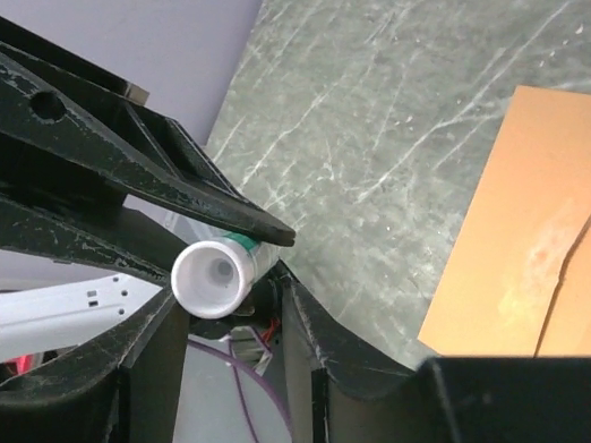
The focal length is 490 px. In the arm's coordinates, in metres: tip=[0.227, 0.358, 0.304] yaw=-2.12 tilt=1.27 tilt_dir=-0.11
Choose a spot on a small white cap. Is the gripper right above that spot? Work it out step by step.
Small white cap: at (212, 275)
Spot straight below the gripper: (236, 290)
Offset right in the image ≈ 0.003 m
Offset up in the image ≈ 0.004 m
Image right, in the arm's axes = (cos(yaw), sin(yaw)) = (cos(-2.12), sin(-2.12)) = (-0.522, -0.853)
Image up, in the arm's axes = (-sin(yaw), cos(yaw)) = (0.853, -0.522)
Move = offset right · image right + offset up · image up = 0.003 · (-0.522, -0.853) + 0.004 · (0.853, -0.522) = (0.002, -0.005) m
Goal = tip + move = (0.227, 0.358) + (0.002, -0.005) = (0.229, 0.353) m
Length of the move = √(0.002² + (-0.005)²) = 0.005 m
Lined up (within 0.02 m)? 0.005 < 0.02, so yes
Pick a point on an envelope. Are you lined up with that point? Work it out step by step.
Envelope: at (577, 277)
Spot straight below the gripper: (236, 290)
Offset right in the image ≈ -0.016 m, after correcting for the viewing angle (in raw pixels, the point is right of the landing spot)
Offset up in the image ≈ 0.018 m
Image right, in the arm's axes = (cos(yaw), sin(yaw)) = (cos(-2.12), sin(-2.12)) = (-0.522, -0.853)
Image up, in the arm's axes = (-sin(yaw), cos(yaw)) = (0.853, -0.522)
Move = offset right · image right + offset up · image up = -0.016 · (-0.522, -0.853) + 0.018 · (0.853, -0.522) = (0.024, 0.004) m
Goal = tip + move = (0.227, 0.358) + (0.024, 0.004) = (0.251, 0.362) m
Length of the move = √(0.024² + 0.004²) = 0.024 m
Lined up (within 0.02 m)? 0.024 ≥ 0.02, so no
